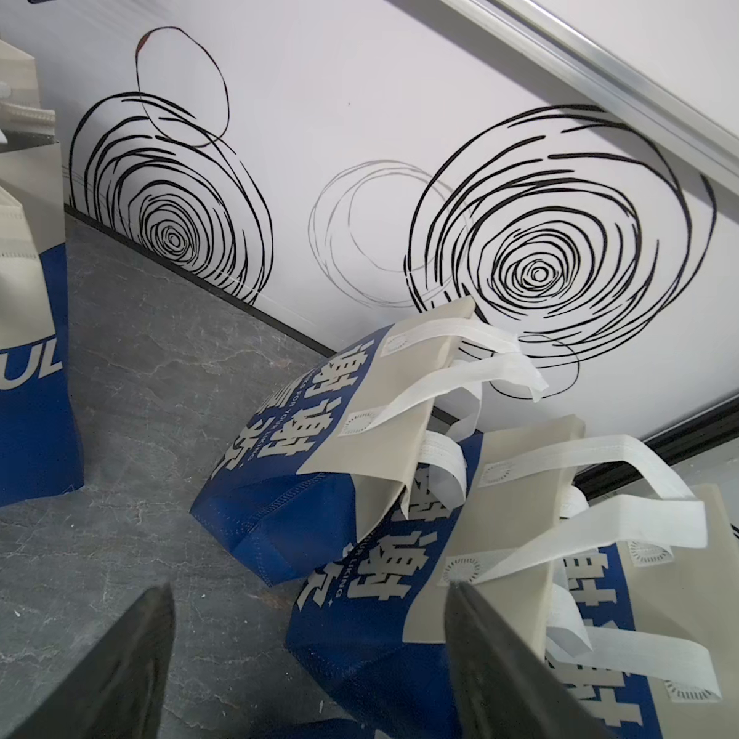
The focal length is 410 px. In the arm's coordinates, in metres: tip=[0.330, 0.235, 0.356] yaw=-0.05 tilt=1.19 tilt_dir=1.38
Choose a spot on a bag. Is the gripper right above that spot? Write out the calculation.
Bag: pixel (316, 468)
Spot straight below the gripper: (179, 705)
Error right in the image ≈ 0.046 m
Error up in the image ≈ 0.103 m
Image right, in the arm's axes = (cos(yaw), sin(yaw)) = (cos(-0.05), sin(-0.05)) = (0.999, -0.050)
Image up, in the arm's axes = (-sin(yaw), cos(yaw)) = (0.050, 0.999)
Move = error right × image right + error up × image up = 0.046 × (0.999, -0.050) + 0.103 × (0.050, 0.999) = (0.051, 0.101) m
Goal = tip + move = (0.330, 0.235) + (0.051, 0.101) = (0.381, 0.336) m
Distance to move = √(0.051² + 0.101²) = 0.113 m
Lined up (within 0.02 m)? 0.113 ≥ 0.02, so no
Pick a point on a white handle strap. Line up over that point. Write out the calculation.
White handle strap: pixel (509, 367)
Spot straight below the gripper: (179, 705)
Error right in the image ≈ 0.173 m
Error up in the image ≈ 0.170 m
Image right, in the arm's axes = (cos(yaw), sin(yaw)) = (cos(-0.05), sin(-0.05)) = (0.999, -0.050)
Image up, in the arm's axes = (-sin(yaw), cos(yaw)) = (0.050, 0.999)
Move = error right × image right + error up × image up = 0.173 × (0.999, -0.050) + 0.170 × (0.050, 0.999) = (0.181, 0.161) m
Goal = tip + move = (0.330, 0.235) + (0.181, 0.161) = (0.511, 0.396) m
Distance to move = √(0.181² + 0.161²) = 0.242 m
Lined up to begin with (within 0.02 m)? 0.242 ≥ 0.02, so no
